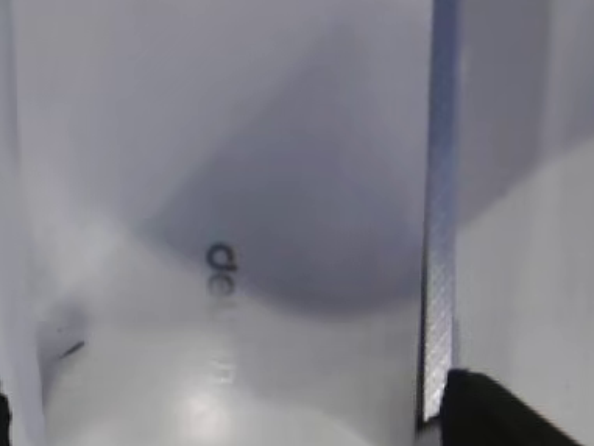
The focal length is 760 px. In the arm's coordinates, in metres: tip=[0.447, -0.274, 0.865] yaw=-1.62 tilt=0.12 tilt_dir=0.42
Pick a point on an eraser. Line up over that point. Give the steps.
Eraser: pixel (225, 259)
Spot straight below the gripper: (221, 416)
Offset right in the picture ≈ 0.001 m
Offset up in the picture ≈ 0.026 m
Picture right, in the arm's axes = (cos(yaw), sin(yaw)) = (cos(-1.62), sin(-1.62)) = (-0.049, -0.999)
Picture up, in the arm's axes = (-sin(yaw), cos(yaw)) = (0.999, -0.049)
Move = offset right × picture right + offset up × picture up = 0.001 × (-0.049, -0.999) + 0.026 × (0.999, -0.049) = (0.026, -0.002) m
Goal = tip + move = (0.447, -0.274) + (0.026, -0.002) = (0.473, -0.276) m
Distance to move = √(0.026² + (-0.002)²) = 0.026 m
Lined up to begin with (within 0.02 m)? 0.026 ≥ 0.02, so no
